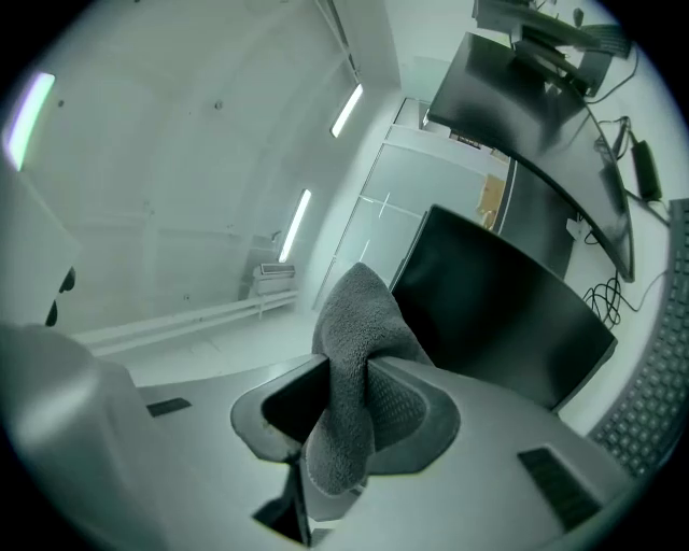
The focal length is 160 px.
Prompt: What is the depth value of the point at (285,280)?
A. 2681 centimeters B. 311 centimeters C. 638 centimeters D. 1308 centimeters
Response: B

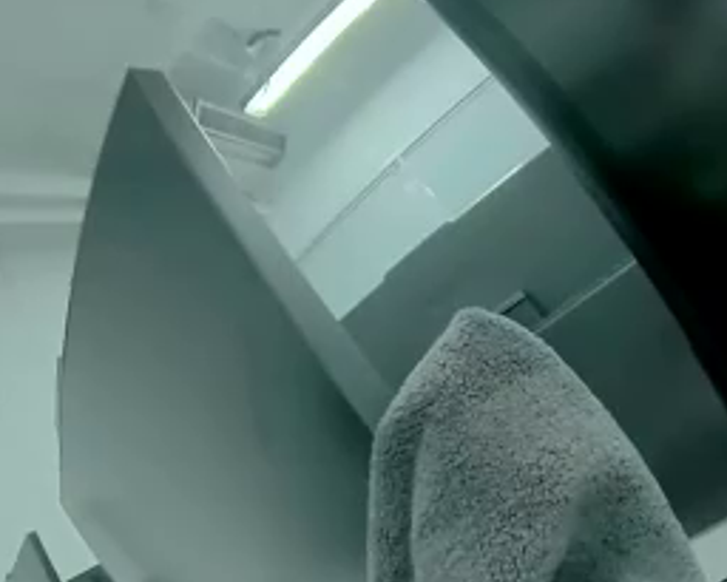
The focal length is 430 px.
Prompt: What is the depth value of the point at (126,308)?
A. 40 centimeters B. 83 centimeters C. 19 centimeters
Response: C

